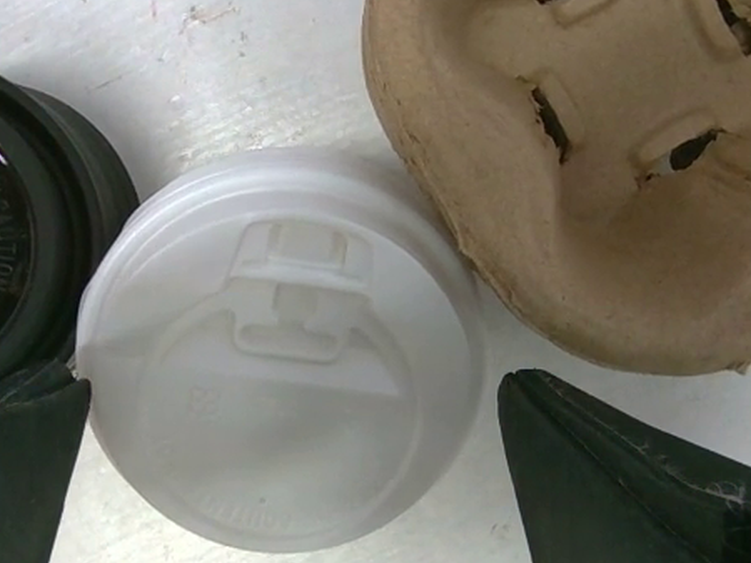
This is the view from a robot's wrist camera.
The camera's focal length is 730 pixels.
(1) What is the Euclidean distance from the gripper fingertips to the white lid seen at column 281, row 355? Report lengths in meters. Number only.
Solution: 0.006
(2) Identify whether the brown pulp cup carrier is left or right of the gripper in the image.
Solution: right
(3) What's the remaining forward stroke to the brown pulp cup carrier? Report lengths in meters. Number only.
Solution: 0.056
